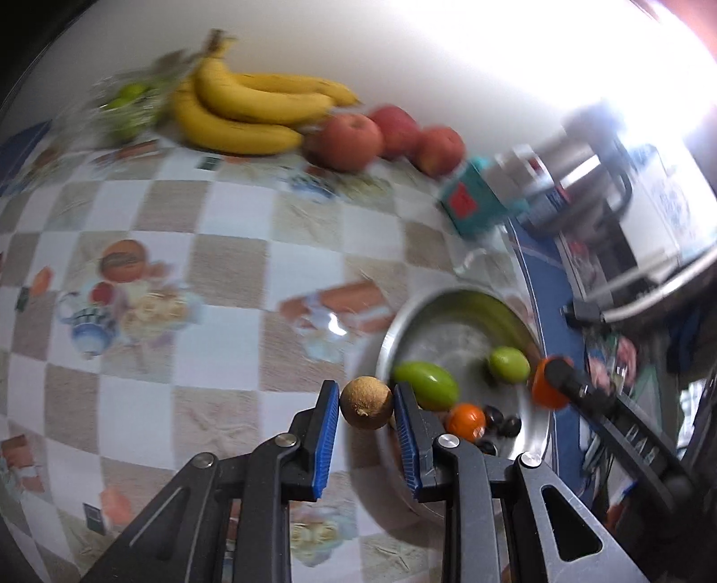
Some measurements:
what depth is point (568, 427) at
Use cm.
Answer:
Roughly 31.8cm from the viewpoint.
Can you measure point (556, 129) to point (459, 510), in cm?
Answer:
Approximately 62.7cm.
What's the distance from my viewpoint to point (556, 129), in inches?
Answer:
It's roughly 13.7in from the lens.
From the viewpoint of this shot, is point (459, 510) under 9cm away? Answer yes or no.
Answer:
yes
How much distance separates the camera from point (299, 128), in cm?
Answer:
Roughly 25.9cm from the viewpoint.
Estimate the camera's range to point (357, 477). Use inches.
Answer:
7.4in.
